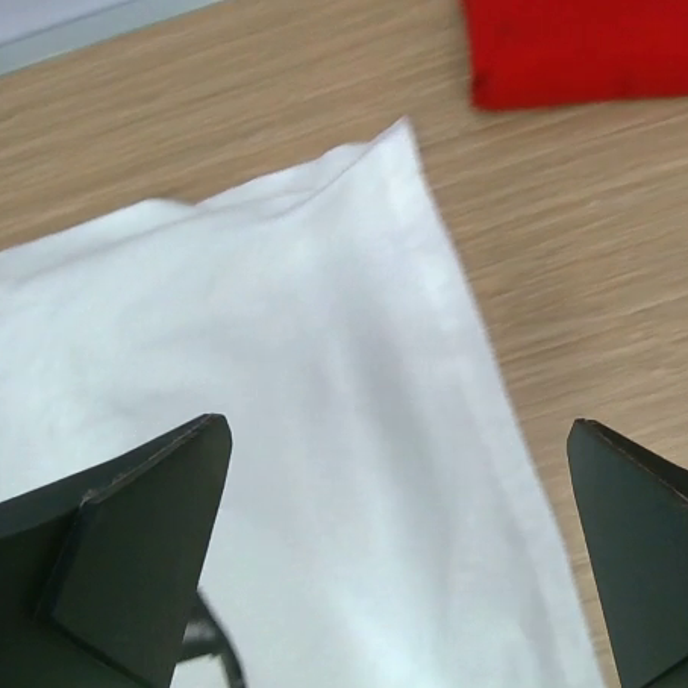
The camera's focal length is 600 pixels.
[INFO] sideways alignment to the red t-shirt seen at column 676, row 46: 15 cm to the right.
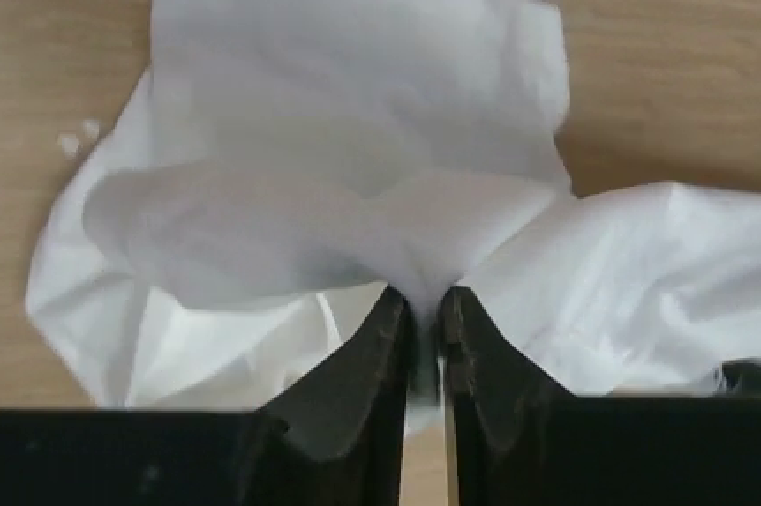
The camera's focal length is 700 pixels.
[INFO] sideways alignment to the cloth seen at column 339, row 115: 4 cm to the left.
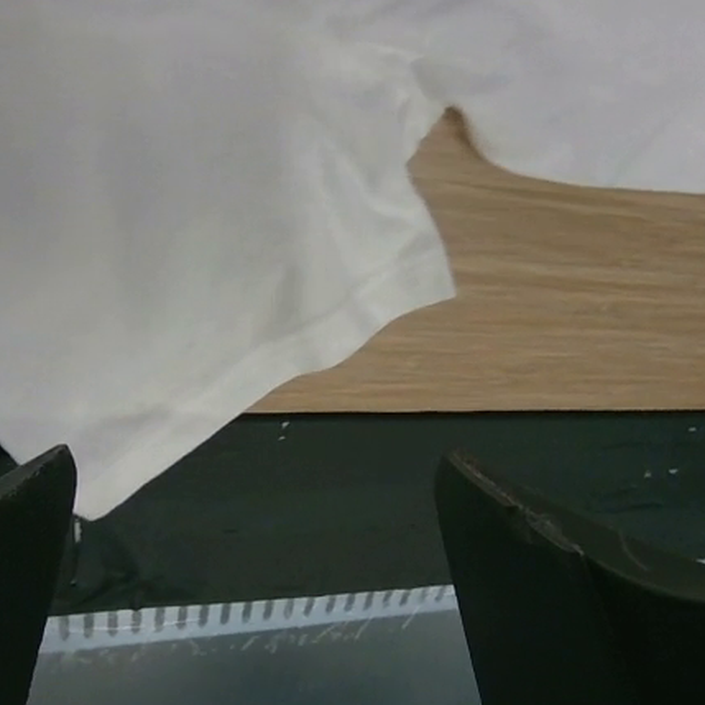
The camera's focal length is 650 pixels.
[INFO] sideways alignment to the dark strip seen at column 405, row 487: 7 cm to the right.
